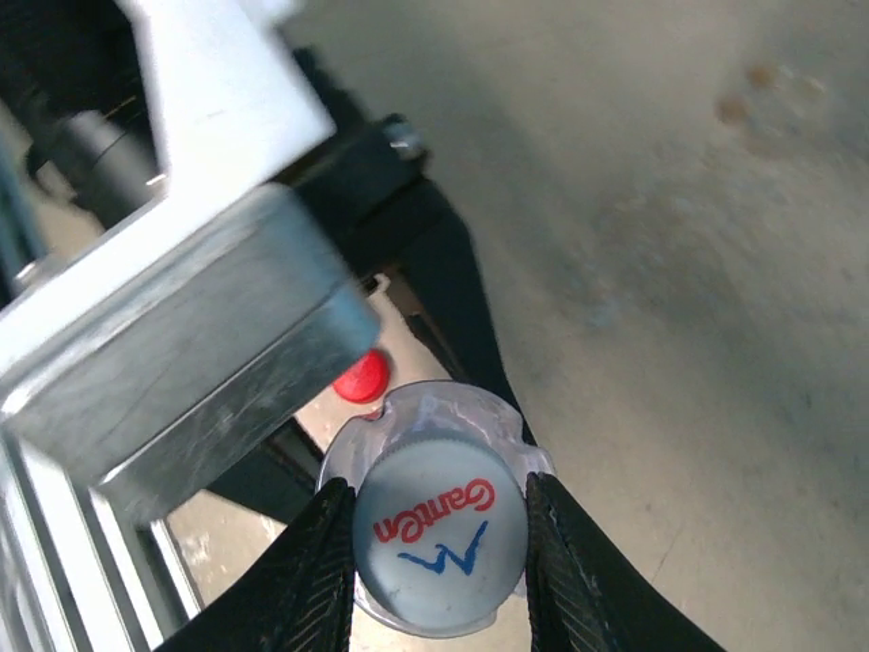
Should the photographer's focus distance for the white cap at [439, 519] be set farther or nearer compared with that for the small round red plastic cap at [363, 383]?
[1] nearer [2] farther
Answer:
[1]
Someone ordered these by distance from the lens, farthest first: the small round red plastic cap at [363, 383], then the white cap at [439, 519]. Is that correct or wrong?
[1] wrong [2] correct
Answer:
[2]
